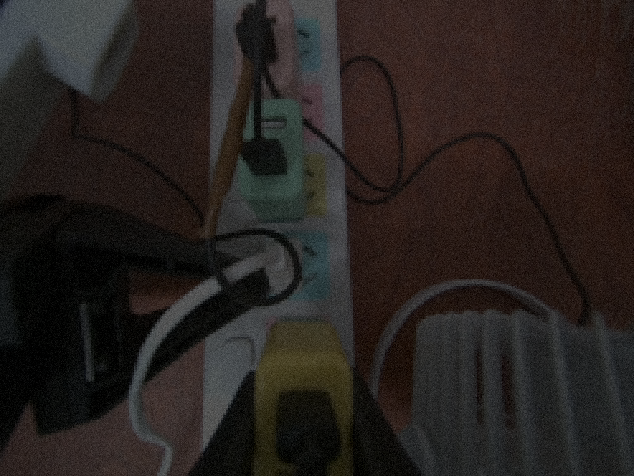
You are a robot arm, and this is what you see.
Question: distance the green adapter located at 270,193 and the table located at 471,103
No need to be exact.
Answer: 17 centimetres

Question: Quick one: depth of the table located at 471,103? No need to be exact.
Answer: 19 centimetres

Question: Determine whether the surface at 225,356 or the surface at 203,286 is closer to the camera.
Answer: The surface at 203,286

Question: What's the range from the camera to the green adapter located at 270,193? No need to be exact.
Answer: 10 centimetres

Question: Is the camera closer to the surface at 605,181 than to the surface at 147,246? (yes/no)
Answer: No

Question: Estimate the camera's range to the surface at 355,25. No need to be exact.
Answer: 20 centimetres

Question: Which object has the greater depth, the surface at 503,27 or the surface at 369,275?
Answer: The surface at 503,27

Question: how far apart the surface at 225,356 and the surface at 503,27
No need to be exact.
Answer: 28 centimetres

